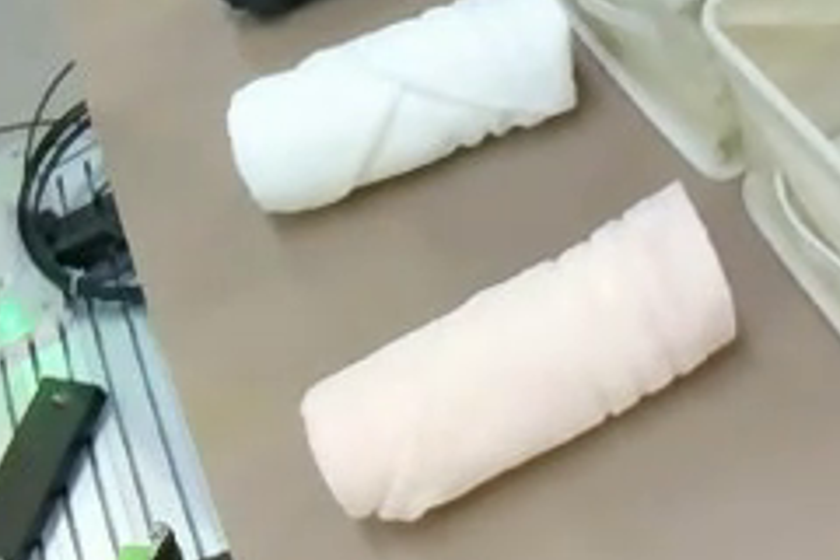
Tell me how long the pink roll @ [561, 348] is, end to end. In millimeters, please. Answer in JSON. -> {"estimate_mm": 210}
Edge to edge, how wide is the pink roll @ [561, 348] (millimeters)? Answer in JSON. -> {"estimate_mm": 80}
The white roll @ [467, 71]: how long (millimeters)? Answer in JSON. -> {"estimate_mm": 209}
